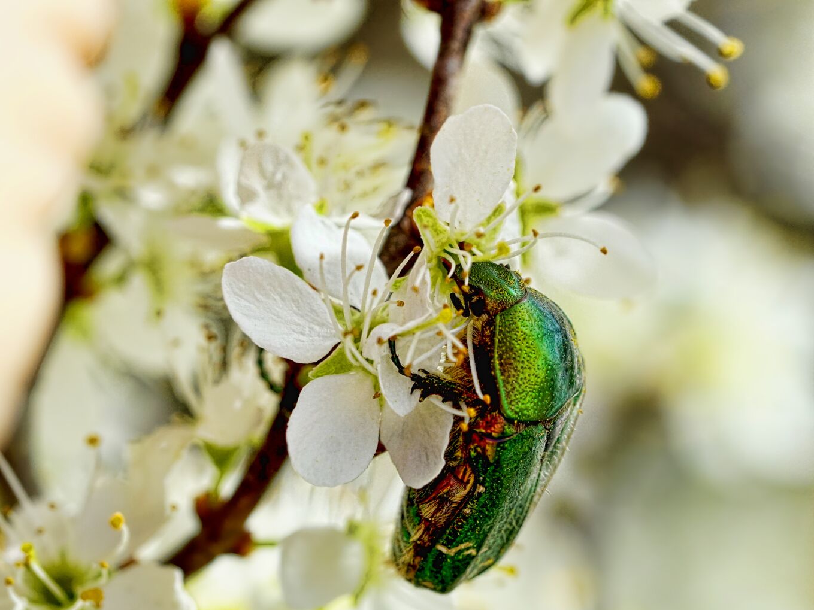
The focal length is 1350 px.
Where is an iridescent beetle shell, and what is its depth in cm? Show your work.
Pixel: (493, 432)
Opposite edges: (444, 590), (536, 291)
Span in pixels = √((536 − 444)² + (590 − 291)²) = 313 px
Actual span ≈ 1.6 cm
Distance from the camera = focal length × actual span / span in pixels = 1350 × 1.6 / 313 = 6.9 cm
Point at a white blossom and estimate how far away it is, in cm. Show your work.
Pixel: (351, 366)
Opposite edges: (294, 225), (411, 483)
Span in pixels = √((411 − 294)² + (483 − 225)²) = 283 px
Actual span ≈ 1.5 cm
Distance from the camera = focal length × actual span / span in pixels = 1350 × 1.5 / 283 = 7.2 cm
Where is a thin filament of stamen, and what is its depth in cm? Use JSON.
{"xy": [345, 267], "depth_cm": 7.1}
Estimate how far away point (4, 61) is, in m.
0.10
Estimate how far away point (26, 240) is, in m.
0.10
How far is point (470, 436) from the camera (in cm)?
6.7
